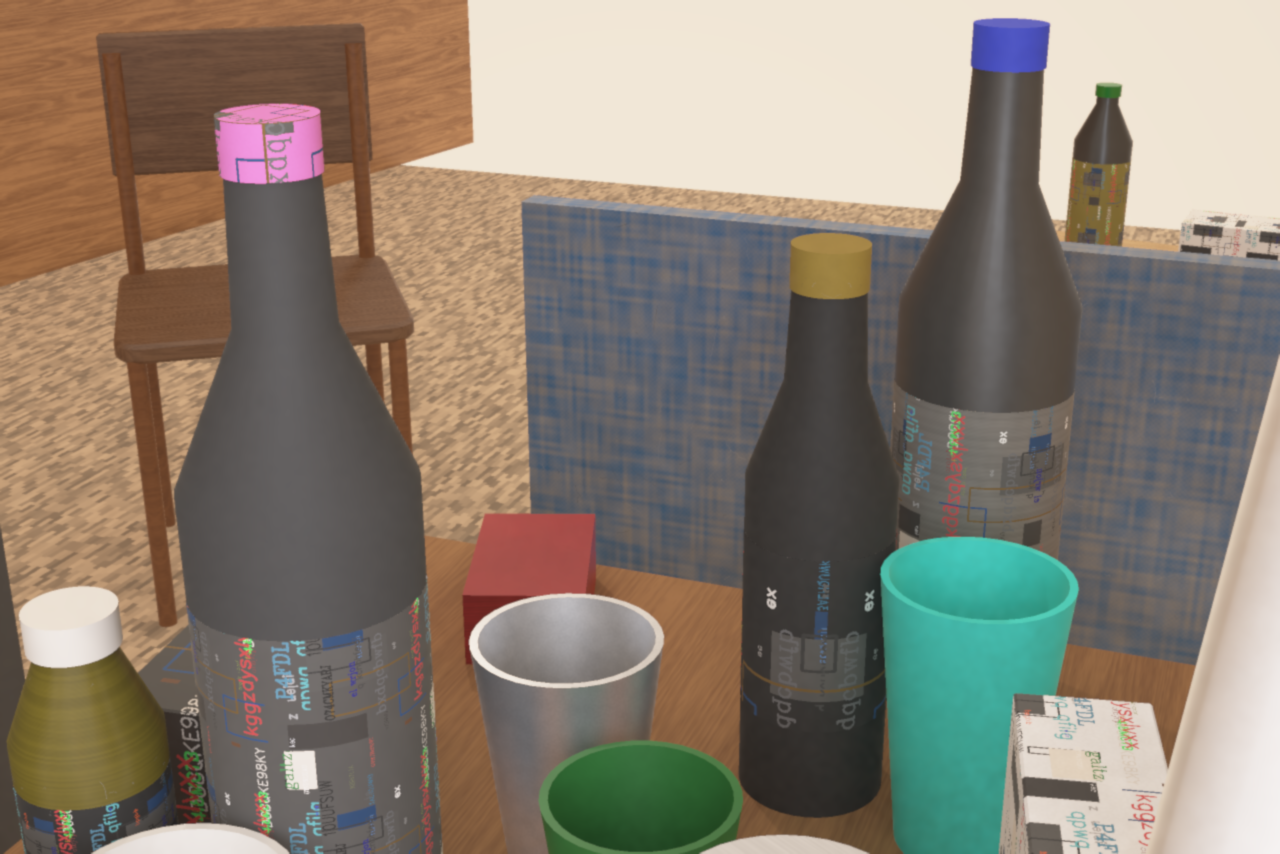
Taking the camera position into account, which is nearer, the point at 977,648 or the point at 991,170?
the point at 977,648

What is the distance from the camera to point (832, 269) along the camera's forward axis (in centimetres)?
59.0

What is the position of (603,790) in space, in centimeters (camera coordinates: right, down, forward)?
(-1.3, 12.7, 56.9)

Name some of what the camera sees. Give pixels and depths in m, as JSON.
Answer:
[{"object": "cup", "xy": [964, 679], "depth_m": 0.583}]

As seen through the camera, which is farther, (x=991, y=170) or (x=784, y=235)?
(x=784, y=235)

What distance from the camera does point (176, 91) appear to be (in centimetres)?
262.2

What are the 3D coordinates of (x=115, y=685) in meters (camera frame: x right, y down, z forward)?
(-0.167, 0.082, 0.518)

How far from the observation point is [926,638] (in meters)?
0.584

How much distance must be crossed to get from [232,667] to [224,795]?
0.168 ft

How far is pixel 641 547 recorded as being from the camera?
1095 millimetres

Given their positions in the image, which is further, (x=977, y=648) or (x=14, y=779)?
(x=977, y=648)

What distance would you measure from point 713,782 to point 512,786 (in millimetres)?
89

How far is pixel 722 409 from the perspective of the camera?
1038 mm

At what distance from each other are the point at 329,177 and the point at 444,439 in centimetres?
232.6

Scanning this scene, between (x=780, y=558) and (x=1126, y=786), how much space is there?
0.219 meters

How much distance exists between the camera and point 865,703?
0.646 metres

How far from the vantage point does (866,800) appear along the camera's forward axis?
666 mm

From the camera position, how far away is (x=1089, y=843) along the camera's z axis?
39.7 cm
